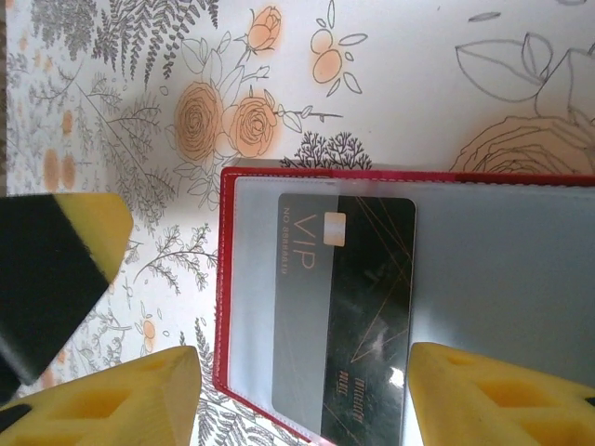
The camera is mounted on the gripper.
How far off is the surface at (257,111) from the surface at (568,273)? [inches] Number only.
5
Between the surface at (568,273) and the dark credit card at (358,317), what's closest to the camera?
surface at (568,273)
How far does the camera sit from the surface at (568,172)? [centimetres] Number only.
9
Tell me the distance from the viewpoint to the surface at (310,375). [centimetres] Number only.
13
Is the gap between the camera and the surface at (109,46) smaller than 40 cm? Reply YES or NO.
YES
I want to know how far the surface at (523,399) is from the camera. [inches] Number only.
3
